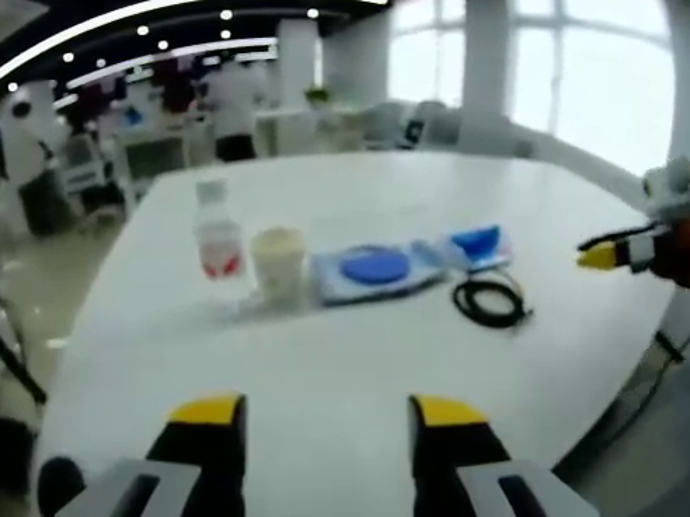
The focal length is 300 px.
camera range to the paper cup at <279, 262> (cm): 35.2
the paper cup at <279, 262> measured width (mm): 63
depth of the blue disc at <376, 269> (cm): 43.6
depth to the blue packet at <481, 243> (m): 0.480
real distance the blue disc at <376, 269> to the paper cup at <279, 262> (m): 0.155
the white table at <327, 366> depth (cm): 30.7
